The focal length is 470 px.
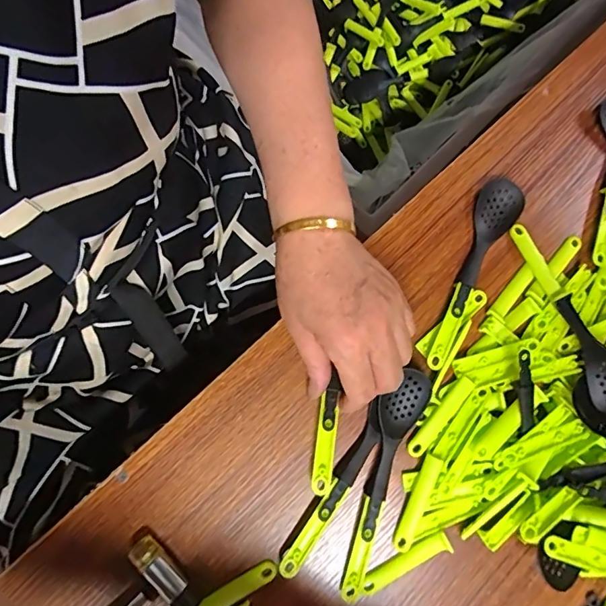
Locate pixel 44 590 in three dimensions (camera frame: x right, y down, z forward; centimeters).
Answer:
(-18.1, 20.4, 36.8)

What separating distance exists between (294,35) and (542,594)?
0.47 meters

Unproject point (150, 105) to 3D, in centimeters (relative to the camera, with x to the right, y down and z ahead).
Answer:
(-7.7, -10.2, 24.7)

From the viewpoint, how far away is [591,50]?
0.43m

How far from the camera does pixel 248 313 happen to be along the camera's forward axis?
512 mm

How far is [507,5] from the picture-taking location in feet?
2.58

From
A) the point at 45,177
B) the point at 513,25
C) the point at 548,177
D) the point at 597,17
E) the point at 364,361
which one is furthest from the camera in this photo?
the point at 513,25

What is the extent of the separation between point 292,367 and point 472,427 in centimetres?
15.5

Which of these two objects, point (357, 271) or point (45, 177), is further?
point (357, 271)

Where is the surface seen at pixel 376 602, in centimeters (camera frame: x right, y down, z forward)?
(6.0, 23.6, 37.7)

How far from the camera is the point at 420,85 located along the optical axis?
2.640 feet

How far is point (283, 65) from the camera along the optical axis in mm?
323

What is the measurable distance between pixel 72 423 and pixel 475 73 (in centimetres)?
82.5

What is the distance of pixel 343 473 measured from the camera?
36.8cm

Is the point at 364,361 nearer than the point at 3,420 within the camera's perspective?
Yes

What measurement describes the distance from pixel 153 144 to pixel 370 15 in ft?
2.31

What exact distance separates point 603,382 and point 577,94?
278 millimetres

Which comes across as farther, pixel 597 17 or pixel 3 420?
pixel 597 17

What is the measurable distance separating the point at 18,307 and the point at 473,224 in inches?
13.36

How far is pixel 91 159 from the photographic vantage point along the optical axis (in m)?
0.24

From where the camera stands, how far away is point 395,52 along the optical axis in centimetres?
80.6

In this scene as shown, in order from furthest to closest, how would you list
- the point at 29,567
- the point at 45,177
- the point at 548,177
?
the point at 548,177, the point at 29,567, the point at 45,177

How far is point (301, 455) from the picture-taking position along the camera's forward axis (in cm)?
37.9
